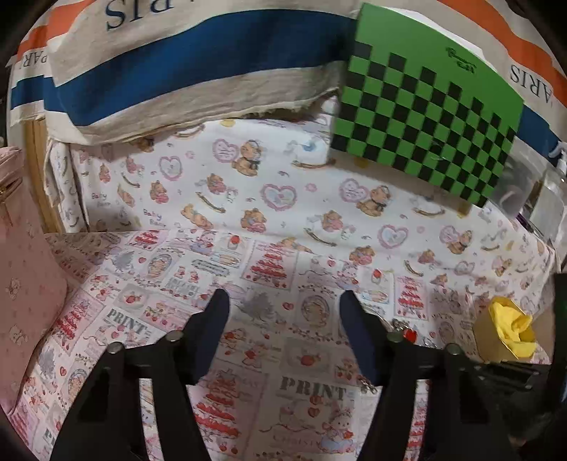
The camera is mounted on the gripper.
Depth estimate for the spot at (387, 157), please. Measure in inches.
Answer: 6.0
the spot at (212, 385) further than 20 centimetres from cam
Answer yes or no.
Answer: no
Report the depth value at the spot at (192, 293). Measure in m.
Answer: 0.196
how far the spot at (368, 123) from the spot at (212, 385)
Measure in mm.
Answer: 228
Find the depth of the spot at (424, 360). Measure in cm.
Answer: 6.0
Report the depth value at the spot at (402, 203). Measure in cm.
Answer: 19.6
